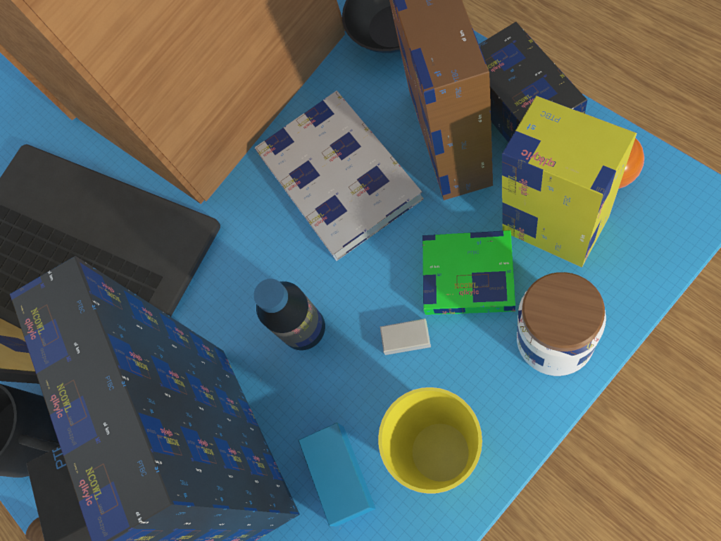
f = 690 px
(1) Which of these is closer to the viewer: the box at [448, 91] or the block at [405, 337]?
a) the box
b) the block
Solution: a
(2) Which of these is closer to the viewer: the point at [129, 477] or the point at [215, 401]?
a) the point at [129, 477]
b) the point at [215, 401]
Solution: a
(3) Which of these is closer to the viewer: the bottle at [289, 313] or the point at [192, 451]?
a) the bottle at [289, 313]
b) the point at [192, 451]
Solution: b
